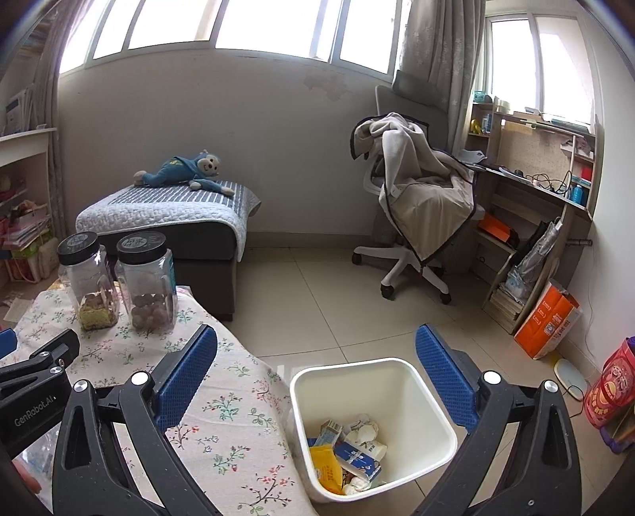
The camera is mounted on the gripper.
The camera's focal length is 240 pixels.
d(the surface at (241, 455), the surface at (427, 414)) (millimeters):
291
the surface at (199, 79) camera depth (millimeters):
821
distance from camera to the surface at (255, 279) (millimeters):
1043
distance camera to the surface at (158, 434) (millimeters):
42
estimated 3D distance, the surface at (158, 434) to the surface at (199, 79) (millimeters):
1293
